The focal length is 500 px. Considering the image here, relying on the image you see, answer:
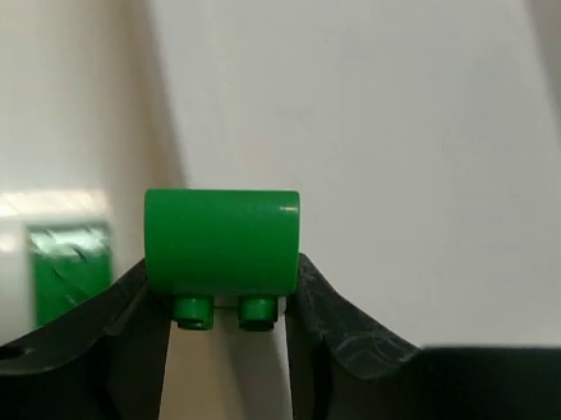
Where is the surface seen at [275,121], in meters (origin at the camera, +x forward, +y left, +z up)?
(0.173, 0.002, 0.030)

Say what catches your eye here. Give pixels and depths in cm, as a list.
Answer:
- dark green lego [221,253]: 10.4 cm

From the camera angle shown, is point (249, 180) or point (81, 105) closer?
point (249, 180)

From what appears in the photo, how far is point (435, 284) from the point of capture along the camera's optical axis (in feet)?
0.642

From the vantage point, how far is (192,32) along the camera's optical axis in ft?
0.514

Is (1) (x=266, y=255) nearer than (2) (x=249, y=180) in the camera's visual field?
Yes

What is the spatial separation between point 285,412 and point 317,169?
0.081m

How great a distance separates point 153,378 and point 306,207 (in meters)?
0.081

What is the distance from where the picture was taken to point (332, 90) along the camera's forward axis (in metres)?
0.187

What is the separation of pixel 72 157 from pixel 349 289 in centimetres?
13.0

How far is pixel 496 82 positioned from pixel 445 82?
0.102 ft

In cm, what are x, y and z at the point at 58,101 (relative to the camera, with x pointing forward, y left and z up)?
(21.3, 9.8, 4.8)

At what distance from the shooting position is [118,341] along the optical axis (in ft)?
0.273

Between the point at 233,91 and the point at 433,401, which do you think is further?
the point at 233,91

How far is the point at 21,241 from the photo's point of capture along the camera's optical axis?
197 millimetres

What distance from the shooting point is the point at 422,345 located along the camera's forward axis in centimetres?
18.7

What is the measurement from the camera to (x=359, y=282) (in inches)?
7.08

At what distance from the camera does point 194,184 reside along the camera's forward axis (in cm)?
14.9
